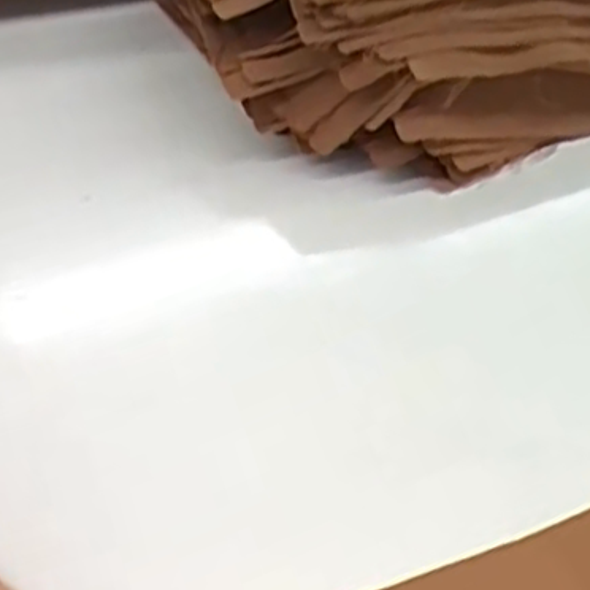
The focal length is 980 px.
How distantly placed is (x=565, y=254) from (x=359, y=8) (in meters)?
0.137

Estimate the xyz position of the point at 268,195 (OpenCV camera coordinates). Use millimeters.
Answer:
(-11, -42, 416)

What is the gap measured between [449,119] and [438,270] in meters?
0.063

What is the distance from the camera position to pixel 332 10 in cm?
39.8

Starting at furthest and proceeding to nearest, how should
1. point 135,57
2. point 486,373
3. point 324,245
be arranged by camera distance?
point 135,57 > point 486,373 > point 324,245

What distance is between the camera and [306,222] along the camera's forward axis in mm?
406

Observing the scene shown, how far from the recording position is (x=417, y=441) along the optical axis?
45.2 cm

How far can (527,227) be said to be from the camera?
0.425 m

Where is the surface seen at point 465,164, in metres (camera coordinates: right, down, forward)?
(0.073, -0.056, 0.422)

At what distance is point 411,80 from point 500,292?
99 mm

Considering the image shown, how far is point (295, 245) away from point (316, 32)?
0.291ft

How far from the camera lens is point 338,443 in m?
0.451

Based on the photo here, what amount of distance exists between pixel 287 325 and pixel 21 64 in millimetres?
201

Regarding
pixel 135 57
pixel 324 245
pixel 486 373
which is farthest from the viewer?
pixel 135 57

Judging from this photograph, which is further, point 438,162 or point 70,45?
point 70,45

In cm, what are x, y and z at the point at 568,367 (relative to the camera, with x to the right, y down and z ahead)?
(11.9, 3.1, 44.3)

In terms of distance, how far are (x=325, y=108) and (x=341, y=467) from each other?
6.36 inches

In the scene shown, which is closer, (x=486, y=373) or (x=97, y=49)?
(x=486, y=373)

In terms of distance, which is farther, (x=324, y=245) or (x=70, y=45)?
(x=70, y=45)

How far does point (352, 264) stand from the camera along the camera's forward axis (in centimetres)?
40.6

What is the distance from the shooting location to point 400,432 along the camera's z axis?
1.480 ft

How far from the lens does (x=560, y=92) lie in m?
0.437

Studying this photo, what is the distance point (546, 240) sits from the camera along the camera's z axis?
1.404 feet
